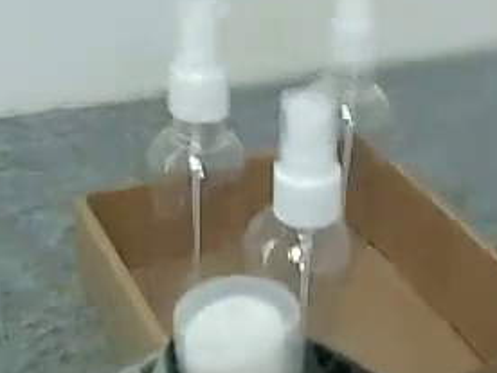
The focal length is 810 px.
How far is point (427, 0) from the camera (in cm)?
57.1
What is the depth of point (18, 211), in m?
0.41
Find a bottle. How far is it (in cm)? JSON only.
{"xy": [198, 152], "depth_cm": 31.0}
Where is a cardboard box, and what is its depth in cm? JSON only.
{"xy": [442, 319], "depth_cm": 38.3}
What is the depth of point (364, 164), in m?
0.41
